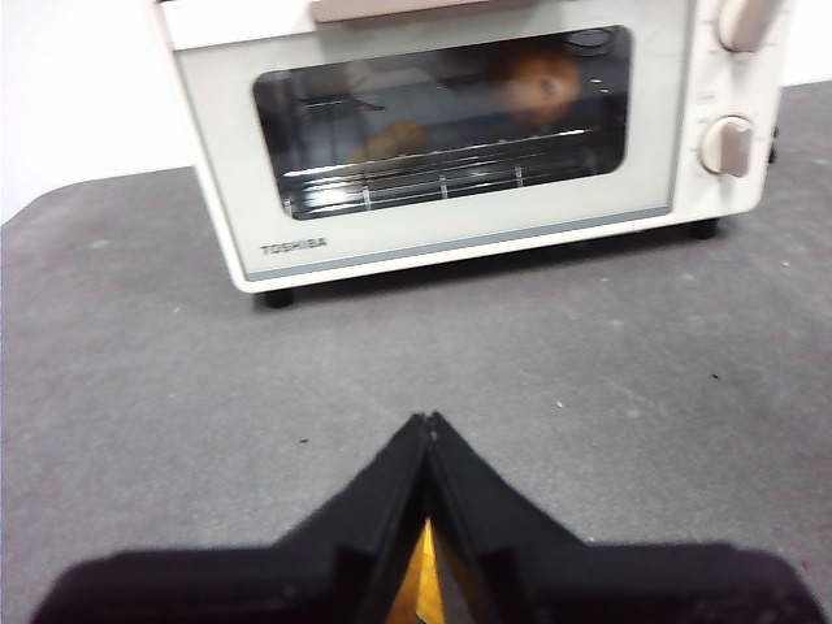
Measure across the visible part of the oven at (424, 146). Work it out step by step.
Actual size ≈ 35.6 cm
Edges: (195, 146), (770, 146)
Apparent size = 770 - 195 = 575 px
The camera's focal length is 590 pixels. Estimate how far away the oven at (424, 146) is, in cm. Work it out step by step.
Distance from the camera = focal length · actual size / apparent size = 590 · 35.6 / 575 = 36.5 cm
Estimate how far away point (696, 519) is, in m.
0.24
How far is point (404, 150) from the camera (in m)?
0.36
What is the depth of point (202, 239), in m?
0.55
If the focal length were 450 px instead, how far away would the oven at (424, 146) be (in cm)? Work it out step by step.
Distance from the camera = focal length · actual size / apparent size = 450 · 35.6 / 575 = 27.9 cm
